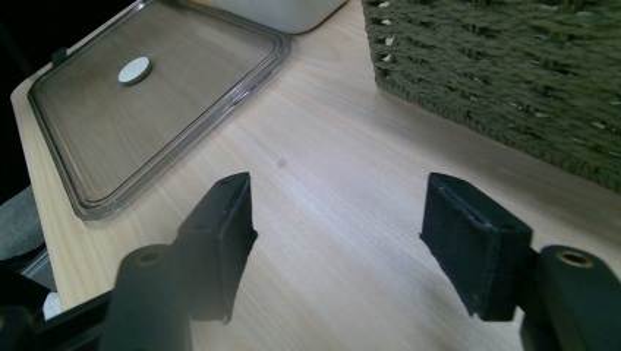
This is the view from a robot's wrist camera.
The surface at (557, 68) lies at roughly 112 mm from the camera.
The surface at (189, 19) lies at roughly 345 mm from the camera.
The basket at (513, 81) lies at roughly 128 mm from the camera.
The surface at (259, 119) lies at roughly 222 mm from the camera.
